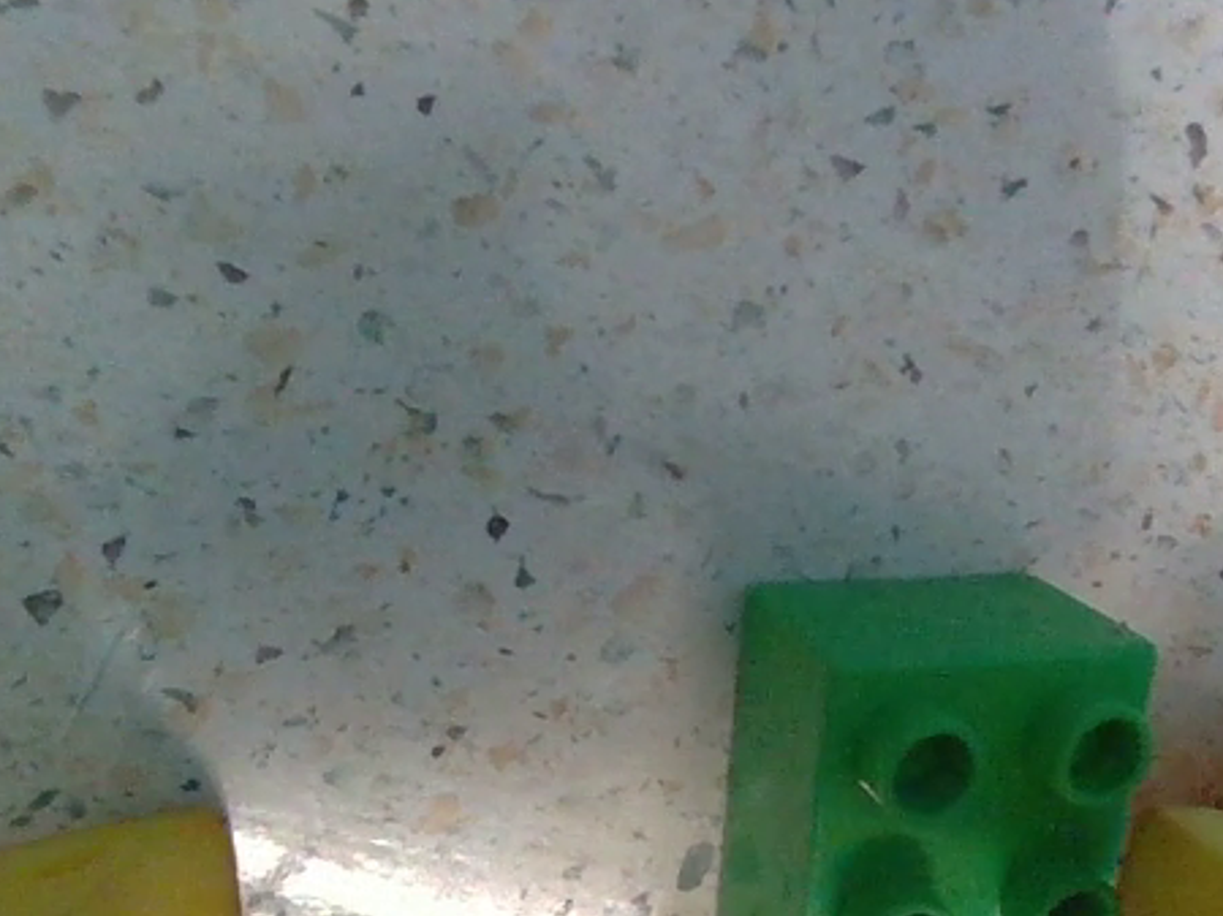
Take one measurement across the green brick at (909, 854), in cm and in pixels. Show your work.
Actual span ~ 3.5 cm
Opposite edges: (726, 838), (1114, 872)
Span in pixels = sqrt((1114 - 726)**2 + (872 - 838)**2) = 389 px
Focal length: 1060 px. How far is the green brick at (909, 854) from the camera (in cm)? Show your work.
Depth = focal length * actual span / span in pixels = 1060 * 3.5 / 389 = 9.5 cm
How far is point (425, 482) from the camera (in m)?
0.09
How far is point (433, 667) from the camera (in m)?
0.09
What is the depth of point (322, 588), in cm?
8.9
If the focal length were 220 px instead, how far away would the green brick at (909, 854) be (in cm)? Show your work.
Depth = focal length * actual span / span in pixels = 220 * 3.5 / 389 = 2.0 cm
